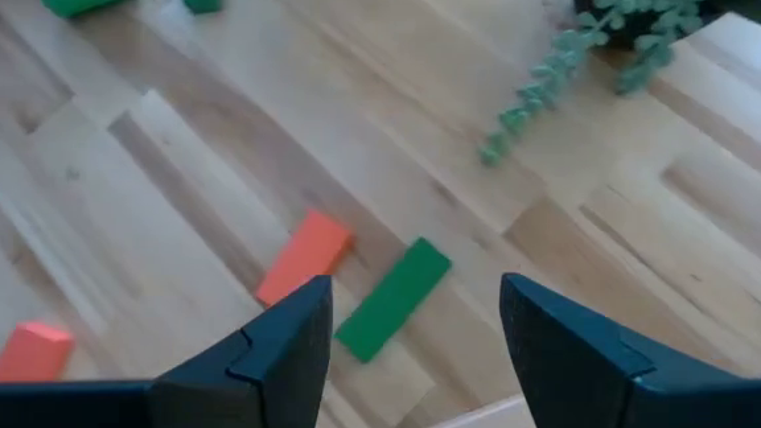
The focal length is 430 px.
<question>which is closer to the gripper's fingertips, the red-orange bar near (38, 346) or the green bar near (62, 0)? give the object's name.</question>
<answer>The red-orange bar</answer>
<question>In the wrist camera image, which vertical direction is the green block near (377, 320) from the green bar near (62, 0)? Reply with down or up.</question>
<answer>Down</answer>
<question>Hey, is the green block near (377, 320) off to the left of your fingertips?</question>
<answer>Yes</answer>
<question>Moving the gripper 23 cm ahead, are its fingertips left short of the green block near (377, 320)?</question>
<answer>No</answer>
